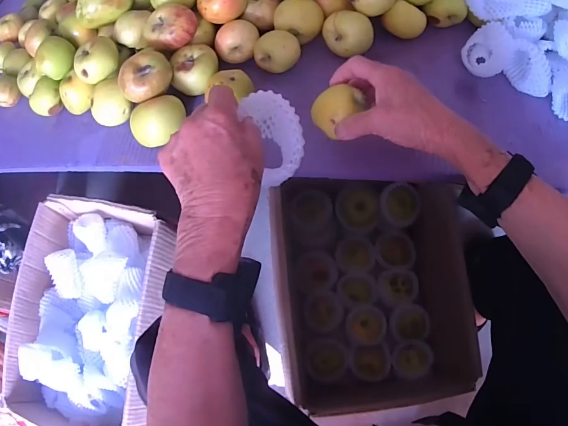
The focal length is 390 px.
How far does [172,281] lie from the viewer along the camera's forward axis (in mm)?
288

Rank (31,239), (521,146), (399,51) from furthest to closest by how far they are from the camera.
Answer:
(31,239), (399,51), (521,146)

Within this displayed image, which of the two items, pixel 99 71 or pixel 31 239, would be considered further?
pixel 31 239

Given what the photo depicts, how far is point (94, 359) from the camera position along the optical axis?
1.997 feet

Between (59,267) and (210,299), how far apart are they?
51.7 cm

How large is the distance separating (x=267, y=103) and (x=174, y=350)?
0.232 meters

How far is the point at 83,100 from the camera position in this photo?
1.499ft

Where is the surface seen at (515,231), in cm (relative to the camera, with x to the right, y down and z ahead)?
(20.0, 1.4, 29.5)

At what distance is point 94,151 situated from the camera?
18.35 inches

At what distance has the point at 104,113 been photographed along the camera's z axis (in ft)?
1.450

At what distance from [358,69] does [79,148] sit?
369 mm

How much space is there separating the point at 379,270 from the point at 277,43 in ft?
1.643

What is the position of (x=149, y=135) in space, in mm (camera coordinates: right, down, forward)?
(-153, -87, 418)

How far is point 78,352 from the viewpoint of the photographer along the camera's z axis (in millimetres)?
604

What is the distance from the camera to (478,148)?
11.49 inches

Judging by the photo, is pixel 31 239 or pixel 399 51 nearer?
pixel 399 51

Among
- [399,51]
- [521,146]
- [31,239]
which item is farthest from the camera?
[31,239]

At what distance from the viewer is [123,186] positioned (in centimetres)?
93.4

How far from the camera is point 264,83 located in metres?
0.483

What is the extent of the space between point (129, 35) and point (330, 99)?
277 millimetres

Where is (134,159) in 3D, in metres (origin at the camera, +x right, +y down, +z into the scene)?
(-0.186, -0.067, 0.456)

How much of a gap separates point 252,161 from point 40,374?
57.2 cm

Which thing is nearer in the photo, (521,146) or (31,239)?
(521,146)
